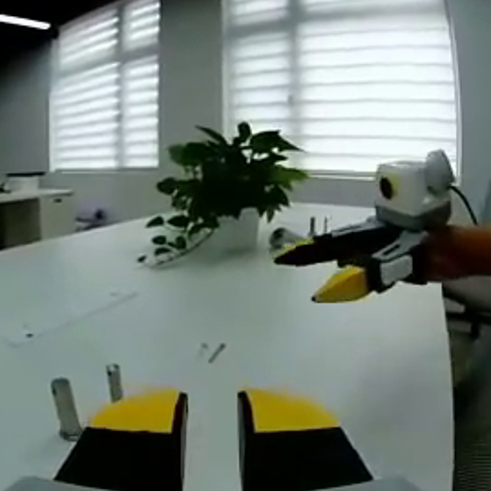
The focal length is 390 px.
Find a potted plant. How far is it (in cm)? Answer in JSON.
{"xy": [238, 179], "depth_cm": 98.8}
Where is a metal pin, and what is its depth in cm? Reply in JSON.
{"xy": [62, 393], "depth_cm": 31.5}
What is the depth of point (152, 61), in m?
3.308
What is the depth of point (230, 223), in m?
1.027
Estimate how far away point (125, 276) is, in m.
0.865
